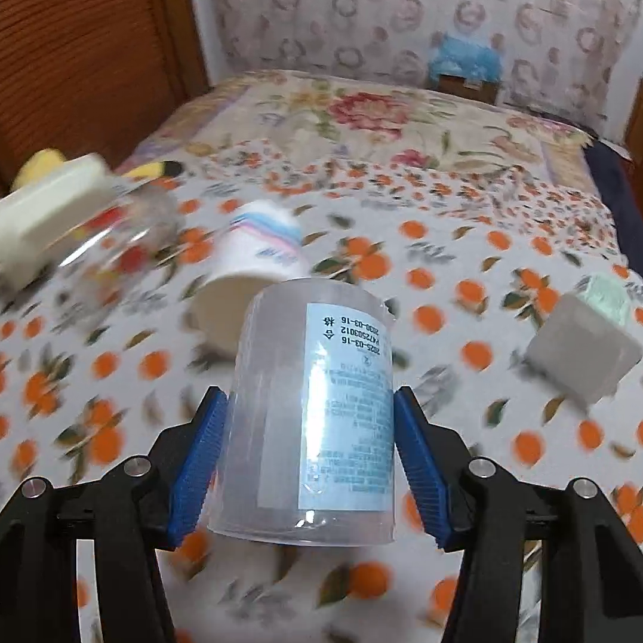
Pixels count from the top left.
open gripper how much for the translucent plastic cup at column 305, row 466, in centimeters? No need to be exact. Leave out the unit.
5
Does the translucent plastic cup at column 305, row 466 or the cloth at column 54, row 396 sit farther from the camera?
cloth
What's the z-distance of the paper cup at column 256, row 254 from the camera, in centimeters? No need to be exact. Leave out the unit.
19
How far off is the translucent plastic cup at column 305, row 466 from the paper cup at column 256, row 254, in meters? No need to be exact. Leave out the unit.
0.13
